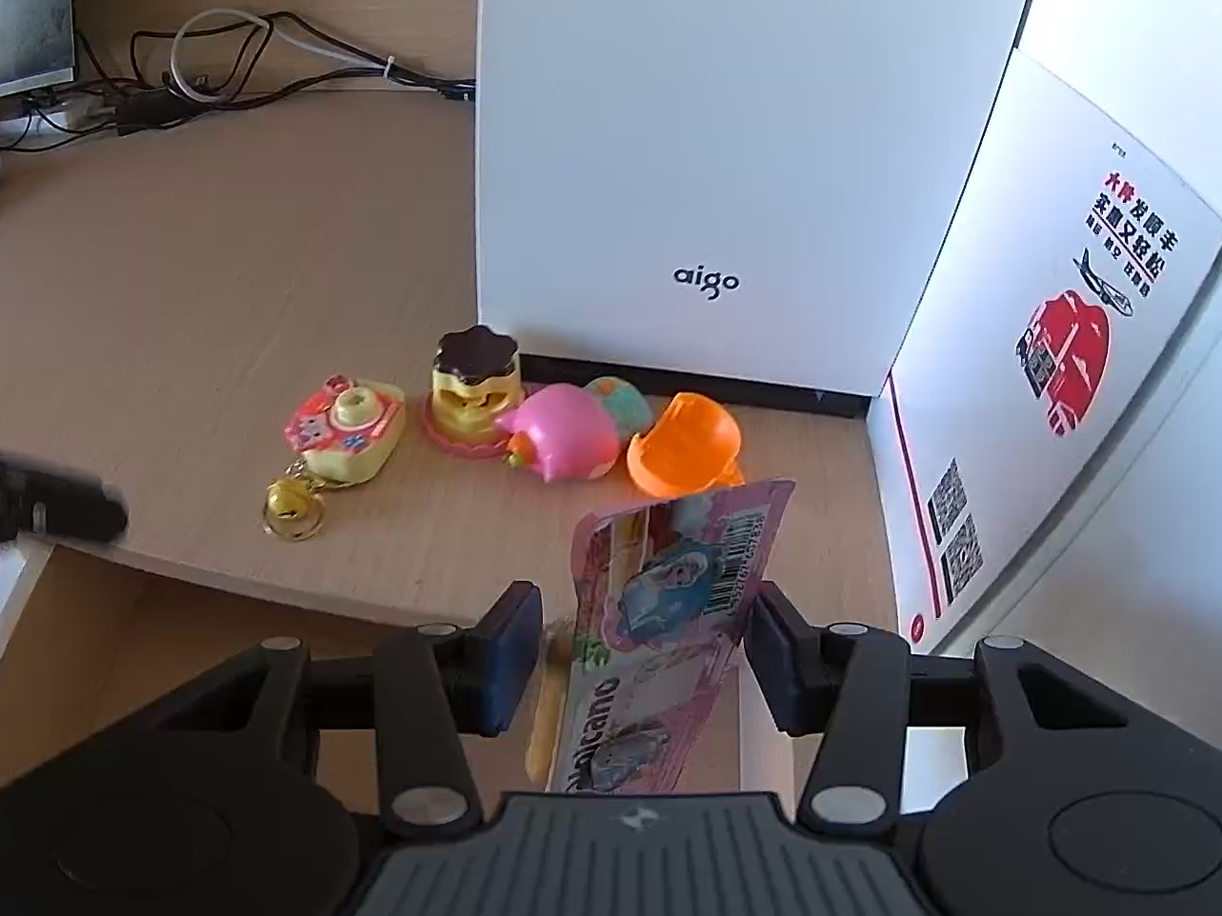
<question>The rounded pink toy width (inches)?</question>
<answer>2.0</answer>
